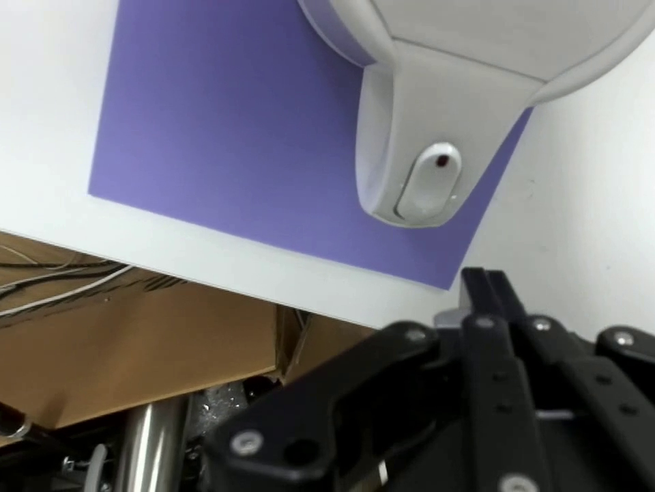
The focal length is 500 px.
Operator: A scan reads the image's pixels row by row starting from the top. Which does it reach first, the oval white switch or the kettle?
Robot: the kettle
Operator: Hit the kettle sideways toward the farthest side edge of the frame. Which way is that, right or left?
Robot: left
